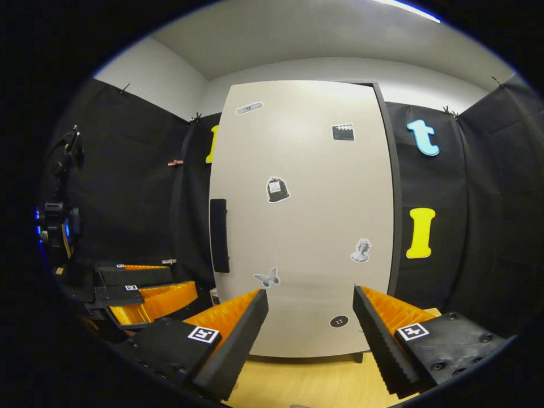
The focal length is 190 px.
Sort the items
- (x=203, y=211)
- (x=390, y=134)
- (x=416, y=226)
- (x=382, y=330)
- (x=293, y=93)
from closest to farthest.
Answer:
(x=382, y=330), (x=390, y=134), (x=293, y=93), (x=416, y=226), (x=203, y=211)

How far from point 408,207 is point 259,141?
2.487 ft

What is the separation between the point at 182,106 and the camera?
4.003ft

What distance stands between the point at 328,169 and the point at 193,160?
1.100 m

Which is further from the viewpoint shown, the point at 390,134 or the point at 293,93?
the point at 293,93

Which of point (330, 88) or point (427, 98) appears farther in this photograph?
point (427, 98)

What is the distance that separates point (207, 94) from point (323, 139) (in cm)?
160.2

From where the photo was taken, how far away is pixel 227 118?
350mm

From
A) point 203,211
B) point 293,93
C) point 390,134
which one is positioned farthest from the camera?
point 203,211

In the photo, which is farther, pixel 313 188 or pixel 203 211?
pixel 203 211

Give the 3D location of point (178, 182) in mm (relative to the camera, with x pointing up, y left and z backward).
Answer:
(163, 644, -1121)

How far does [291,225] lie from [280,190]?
0.069 meters

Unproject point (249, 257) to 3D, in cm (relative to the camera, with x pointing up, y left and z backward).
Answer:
(-10.8, 4.3, -31.5)

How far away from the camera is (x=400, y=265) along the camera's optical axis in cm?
65.7

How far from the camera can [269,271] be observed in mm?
305

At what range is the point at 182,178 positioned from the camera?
1.122 m

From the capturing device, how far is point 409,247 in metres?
0.651

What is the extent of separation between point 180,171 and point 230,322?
1.261 m

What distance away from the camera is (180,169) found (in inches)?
44.98

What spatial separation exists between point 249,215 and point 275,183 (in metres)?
0.079

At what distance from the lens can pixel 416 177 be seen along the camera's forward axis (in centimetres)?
67.4

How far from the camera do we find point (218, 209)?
0.325 m

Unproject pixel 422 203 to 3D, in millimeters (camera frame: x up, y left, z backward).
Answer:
(7, -709, -650)
